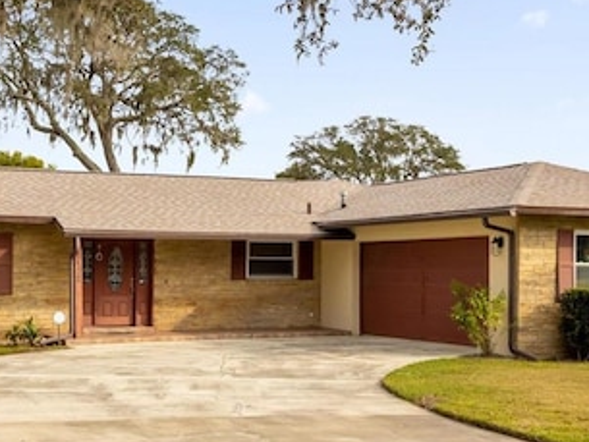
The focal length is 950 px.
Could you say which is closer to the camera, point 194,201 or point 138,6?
point 138,6

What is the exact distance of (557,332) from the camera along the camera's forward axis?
59.4 feet

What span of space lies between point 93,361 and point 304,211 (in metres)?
9.30

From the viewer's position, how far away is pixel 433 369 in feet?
49.6

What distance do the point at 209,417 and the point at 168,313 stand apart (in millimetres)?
11024

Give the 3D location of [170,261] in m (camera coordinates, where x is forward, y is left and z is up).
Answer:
(21.57, 2.82, -0.92)

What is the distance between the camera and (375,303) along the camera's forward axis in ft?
72.1

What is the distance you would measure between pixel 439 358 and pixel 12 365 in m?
7.40

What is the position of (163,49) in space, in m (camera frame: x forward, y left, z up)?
(37.62, 5.17, 6.72)

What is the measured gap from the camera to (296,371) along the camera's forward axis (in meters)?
15.0

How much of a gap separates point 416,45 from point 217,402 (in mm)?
5087

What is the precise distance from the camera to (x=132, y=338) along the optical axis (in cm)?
2020

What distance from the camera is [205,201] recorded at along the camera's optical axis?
23.4 meters

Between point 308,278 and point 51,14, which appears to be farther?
point 308,278

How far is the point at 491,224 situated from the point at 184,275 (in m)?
7.18

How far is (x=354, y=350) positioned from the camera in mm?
18368

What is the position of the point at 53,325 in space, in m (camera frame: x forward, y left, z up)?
(19.73, 5.10, -2.20)

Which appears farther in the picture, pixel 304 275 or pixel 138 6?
pixel 304 275

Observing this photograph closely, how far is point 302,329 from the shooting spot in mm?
22762

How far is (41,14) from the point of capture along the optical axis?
10582 millimetres

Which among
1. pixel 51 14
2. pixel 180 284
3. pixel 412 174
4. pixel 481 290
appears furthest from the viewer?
pixel 412 174

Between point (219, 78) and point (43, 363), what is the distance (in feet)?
81.8

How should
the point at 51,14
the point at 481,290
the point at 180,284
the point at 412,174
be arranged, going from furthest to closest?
the point at 412,174 > the point at 180,284 > the point at 481,290 > the point at 51,14
